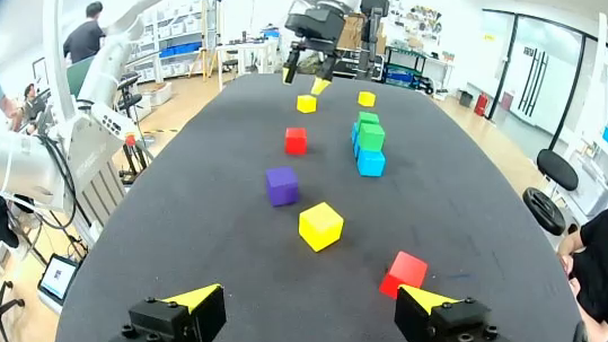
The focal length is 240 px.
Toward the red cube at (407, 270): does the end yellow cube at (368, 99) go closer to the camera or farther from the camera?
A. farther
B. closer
B
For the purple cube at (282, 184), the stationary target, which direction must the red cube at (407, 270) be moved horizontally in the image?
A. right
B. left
B
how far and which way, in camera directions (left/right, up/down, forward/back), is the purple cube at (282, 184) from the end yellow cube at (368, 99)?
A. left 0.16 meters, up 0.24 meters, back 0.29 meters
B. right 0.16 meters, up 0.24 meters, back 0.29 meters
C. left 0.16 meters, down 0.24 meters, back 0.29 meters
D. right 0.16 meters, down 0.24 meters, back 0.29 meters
C
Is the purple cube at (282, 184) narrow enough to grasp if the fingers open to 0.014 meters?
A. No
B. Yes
A
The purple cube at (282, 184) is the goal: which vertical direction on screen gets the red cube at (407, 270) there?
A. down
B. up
B
